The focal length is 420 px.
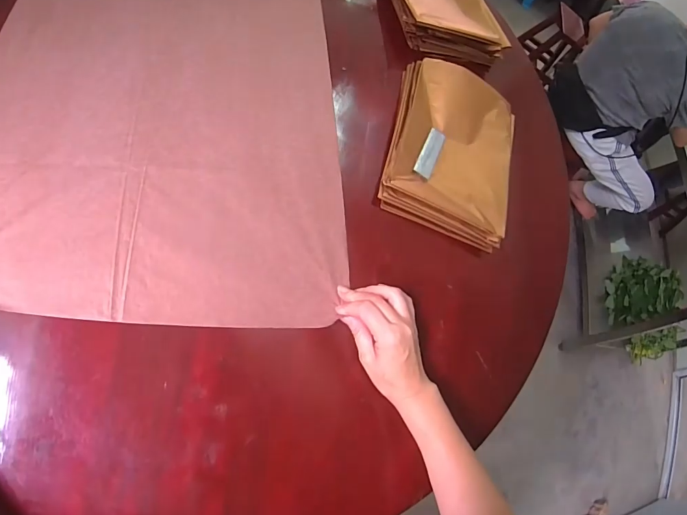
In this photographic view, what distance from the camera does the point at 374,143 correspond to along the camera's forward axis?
54.0 cm

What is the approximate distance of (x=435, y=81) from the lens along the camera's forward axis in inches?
23.46

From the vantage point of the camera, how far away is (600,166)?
3.969 feet

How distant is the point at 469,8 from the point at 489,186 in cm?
37.2

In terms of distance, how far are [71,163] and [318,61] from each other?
1.189 ft

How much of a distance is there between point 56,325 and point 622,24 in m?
1.49

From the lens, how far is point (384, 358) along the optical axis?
1.373 feet

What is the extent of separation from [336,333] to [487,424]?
0.24 m

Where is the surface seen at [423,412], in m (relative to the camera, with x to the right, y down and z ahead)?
(0.086, 0.160, 0.413)

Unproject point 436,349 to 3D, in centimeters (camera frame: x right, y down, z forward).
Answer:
(11.2, 11.0, 48.7)

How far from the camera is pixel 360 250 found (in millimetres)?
494

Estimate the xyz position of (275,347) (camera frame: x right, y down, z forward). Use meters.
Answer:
(-0.069, 0.094, 0.429)

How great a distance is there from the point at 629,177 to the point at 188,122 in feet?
4.61

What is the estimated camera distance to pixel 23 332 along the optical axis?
0.34 meters

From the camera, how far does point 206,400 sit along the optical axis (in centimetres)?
38.9

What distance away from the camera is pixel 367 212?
0.51 metres

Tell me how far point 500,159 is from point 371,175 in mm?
215

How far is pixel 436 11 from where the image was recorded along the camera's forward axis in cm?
62.5
